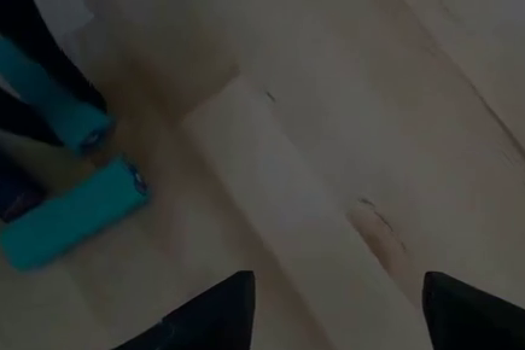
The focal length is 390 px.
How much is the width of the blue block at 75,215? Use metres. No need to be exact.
0.02

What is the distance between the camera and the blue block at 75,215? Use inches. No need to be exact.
8

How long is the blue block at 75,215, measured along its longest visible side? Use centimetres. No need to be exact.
8

